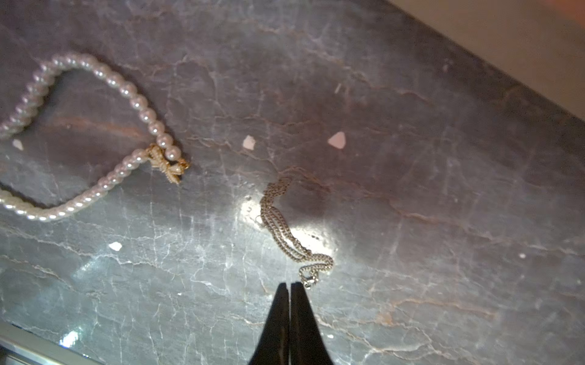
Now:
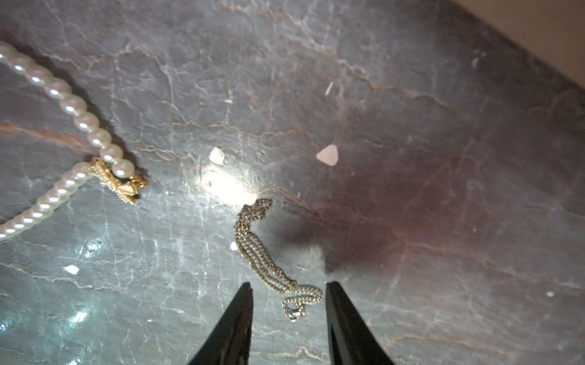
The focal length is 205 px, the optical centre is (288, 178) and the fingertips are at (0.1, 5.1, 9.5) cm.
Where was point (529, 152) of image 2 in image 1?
[492, 135]
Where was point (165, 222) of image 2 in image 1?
[202, 200]
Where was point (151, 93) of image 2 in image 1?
[200, 93]
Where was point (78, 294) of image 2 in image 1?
[118, 270]
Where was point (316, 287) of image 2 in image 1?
[327, 255]
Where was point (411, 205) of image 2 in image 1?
[404, 180]
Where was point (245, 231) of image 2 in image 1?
[269, 205]
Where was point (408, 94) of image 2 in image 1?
[397, 91]
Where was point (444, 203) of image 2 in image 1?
[430, 177]
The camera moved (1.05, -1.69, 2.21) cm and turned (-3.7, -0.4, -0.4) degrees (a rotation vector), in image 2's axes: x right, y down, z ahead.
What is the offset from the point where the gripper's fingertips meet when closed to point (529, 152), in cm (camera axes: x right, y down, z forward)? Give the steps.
In image 1: (492, 135)
Lens distortion: small
Without the rotation = (492, 135) rotated by (3.7, 0.4, 0.4) degrees = (498, 122)
Disparity in x = 498 - 529 = -31 px
Pixels from centre = 498 - 288 = 210 px
Depth = (focal length * move right - pixels from centre * move ahead) / disparity = (205 * 1.05 - 210 * 2.21) / (-31) = (215.25 - 464.1) / (-31) = -248.85 / (-31) = 8.0 cm
Right of the camera = (x - centre x) * depth / focal length = (529 - 288) * 8.0 / 205 = 9.4 cm
Down from the camera = (y - centre y) * depth / focal length = (152 - 178) * 8.0 / 205 = -1.0 cm
Offset = (right, down, depth) - fingertips = (9.4, -1.0, 8.0) - (0.1, 5.1, 9.5) = (9.3, -6.1, -1.5) cm
If I closed now, would that point be between the fingertips? no
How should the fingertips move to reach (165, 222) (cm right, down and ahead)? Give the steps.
In image 1: (202, 200)
Lens distortion: small
Without the rotation = (202, 200) rotated by (3.7, 0.4, 0.4) degrees = (204, 186)
Disparity in x = 204 - 165 = 39 px
Pixels from centre = 204 - 288 = -84 px
Depth = (focal length * move right - pixels from centre * move ahead) / disparity = (205 * 1.05 - (-84) * 2.21) / 39 = (215.25 - (-185.64)) / 39 = 400.89 / 39 = 10.3 cm
Right of the camera = (x - centre x) * depth / focal length = (165 - 288) * 10.3 / 205 = -6.2 cm
Down from the camera = (y - centre y) * depth / focal length = (222 - 178) * 10.3 / 205 = 2.2 cm
Offset = (right, down, depth) - fingertips = (-6.2, 2.2, 10.3) - (0.1, 5.1, 9.5) = (-6.3, -2.9, 0.8) cm
If I closed now, would that point be between the fingertips? no
